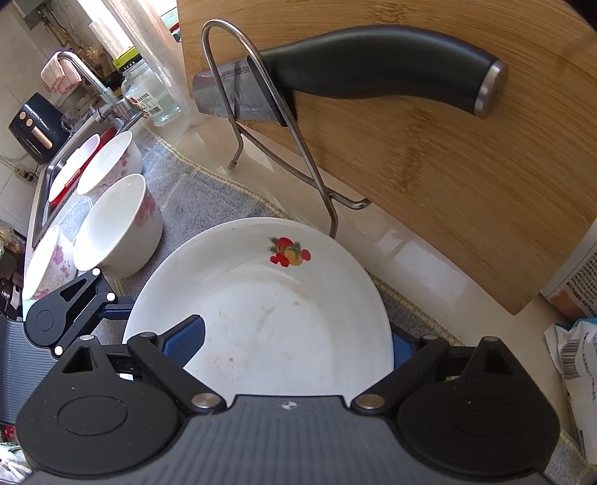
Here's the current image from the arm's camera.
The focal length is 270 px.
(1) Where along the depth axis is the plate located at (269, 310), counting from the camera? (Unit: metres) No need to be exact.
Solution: 0.18 m
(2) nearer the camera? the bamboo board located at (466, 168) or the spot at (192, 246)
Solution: The bamboo board located at (466, 168)
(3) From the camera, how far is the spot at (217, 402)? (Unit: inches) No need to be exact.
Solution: 2 in
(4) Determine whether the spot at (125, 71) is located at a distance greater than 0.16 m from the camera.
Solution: Yes
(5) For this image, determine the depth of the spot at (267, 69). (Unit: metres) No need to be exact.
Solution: 0.11 m
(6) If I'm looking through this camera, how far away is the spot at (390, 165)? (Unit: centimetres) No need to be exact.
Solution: 11 cm
